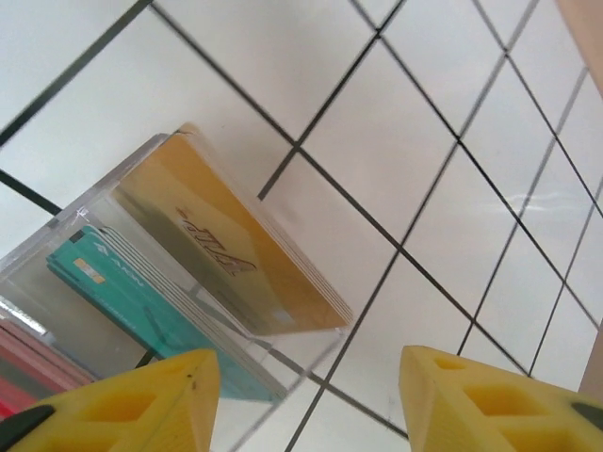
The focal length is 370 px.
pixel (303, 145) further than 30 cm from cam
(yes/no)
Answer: no
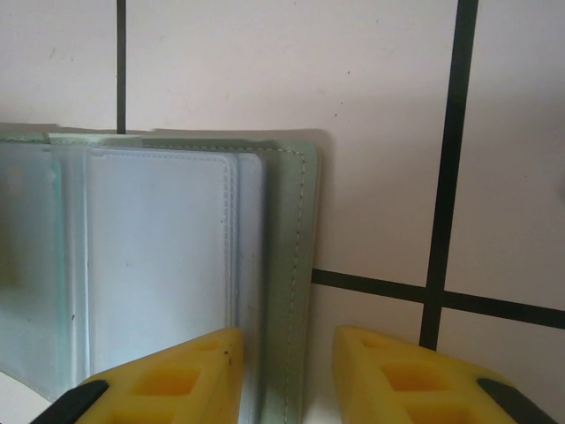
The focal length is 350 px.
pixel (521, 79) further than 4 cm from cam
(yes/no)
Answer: yes
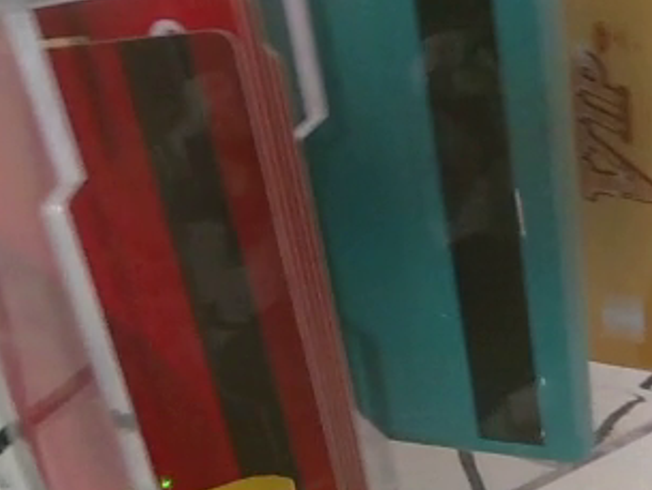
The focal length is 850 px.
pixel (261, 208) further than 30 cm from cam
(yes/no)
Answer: no
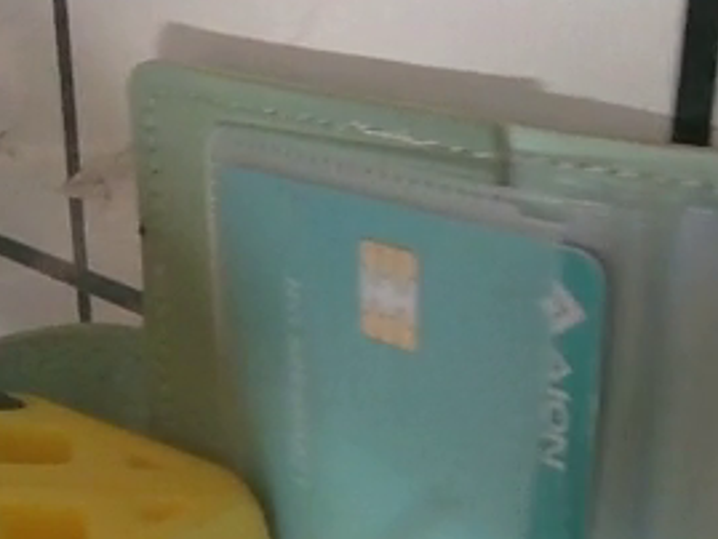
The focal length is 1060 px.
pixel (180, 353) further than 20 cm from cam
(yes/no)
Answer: no
